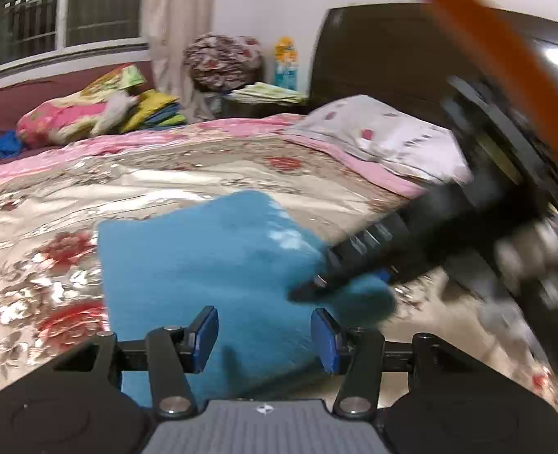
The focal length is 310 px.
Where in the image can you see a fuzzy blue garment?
(196, 257)

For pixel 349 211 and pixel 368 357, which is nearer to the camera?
pixel 368 357

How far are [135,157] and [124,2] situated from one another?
1.93 meters

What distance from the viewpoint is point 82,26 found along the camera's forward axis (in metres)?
1.52

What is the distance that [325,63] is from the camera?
134.7cm

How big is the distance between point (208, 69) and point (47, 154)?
1.17 meters

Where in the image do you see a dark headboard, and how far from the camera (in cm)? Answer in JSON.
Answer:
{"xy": [406, 56], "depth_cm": 99.8}

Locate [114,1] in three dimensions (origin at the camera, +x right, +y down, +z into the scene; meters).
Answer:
(-1.197, -1.729, 1.584)

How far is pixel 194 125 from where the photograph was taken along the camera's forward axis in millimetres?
1177

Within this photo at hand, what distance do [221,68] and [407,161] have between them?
147.6 centimetres

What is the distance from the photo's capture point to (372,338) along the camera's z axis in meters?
0.10

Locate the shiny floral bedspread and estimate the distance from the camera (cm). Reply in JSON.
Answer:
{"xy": [15, 245], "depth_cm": 36.4}

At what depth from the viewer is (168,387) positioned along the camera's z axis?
64mm

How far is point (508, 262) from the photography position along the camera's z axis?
0.16m

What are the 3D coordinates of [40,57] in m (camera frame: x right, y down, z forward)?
(-1.613, -1.209, 1.389)

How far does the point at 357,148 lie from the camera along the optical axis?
0.82 metres

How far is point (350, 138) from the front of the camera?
32.81 inches

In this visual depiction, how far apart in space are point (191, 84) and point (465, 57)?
1656 mm

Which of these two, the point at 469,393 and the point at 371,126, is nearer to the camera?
the point at 469,393

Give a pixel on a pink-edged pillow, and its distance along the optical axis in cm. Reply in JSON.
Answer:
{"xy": [381, 138], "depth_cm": 76.8}

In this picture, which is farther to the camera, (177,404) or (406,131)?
(406,131)
